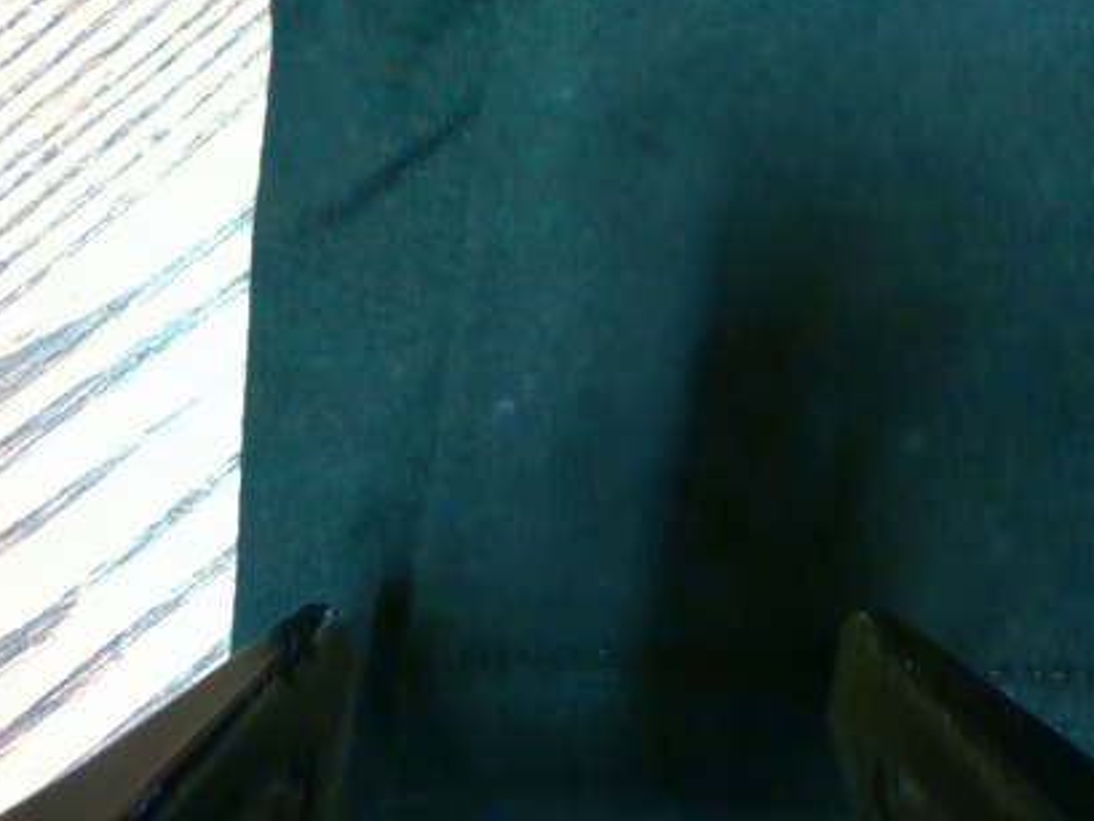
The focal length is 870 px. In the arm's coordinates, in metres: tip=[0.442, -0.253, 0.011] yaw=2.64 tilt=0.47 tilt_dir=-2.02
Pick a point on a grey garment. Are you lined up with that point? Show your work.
Grey garment: at (857, 220)
Going straight down, the gripper lands at: (592, 624)
Offset right in the picture ≈ 0.032 m
Offset up in the picture ≈ 0.050 m
Picture right, in the arm's axes = (cos(yaw), sin(yaw)) = (cos(2.64), sin(2.64)) = (-0.877, 0.481)
Picture up, in the arm's axes = (-sin(yaw), cos(yaw)) = (-0.481, -0.877)
Move = offset right × picture right + offset up × picture up = 0.032 × (-0.877, 0.481) + 0.050 × (-0.481, -0.877) = (-0.052, -0.028) m
New position = tip + move = (0.442, -0.253) + (-0.052, -0.028) = (0.390, -0.281) m
Distance to move = √((-0.052)² + (-0.028)²) = 0.059 m
Lined up (within 0.02 m)? 0.059 ≥ 0.02, so no
